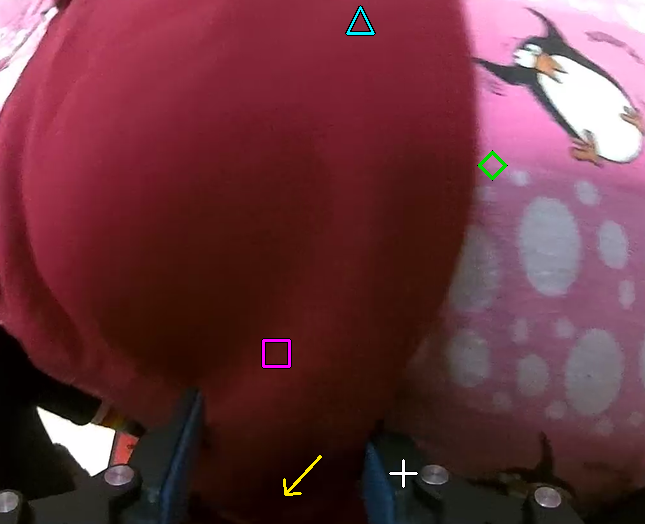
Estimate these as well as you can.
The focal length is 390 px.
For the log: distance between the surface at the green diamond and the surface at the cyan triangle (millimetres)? around 68 millimetres
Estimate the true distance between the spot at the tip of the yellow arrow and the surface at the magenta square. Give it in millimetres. around 52 millimetres
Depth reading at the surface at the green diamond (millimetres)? around 96 millimetres
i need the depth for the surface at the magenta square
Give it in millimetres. around 112 millimetres
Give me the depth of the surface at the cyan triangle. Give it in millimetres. around 117 millimetres
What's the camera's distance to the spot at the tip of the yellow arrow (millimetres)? around 116 millimetres
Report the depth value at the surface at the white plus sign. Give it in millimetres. around 82 millimetres
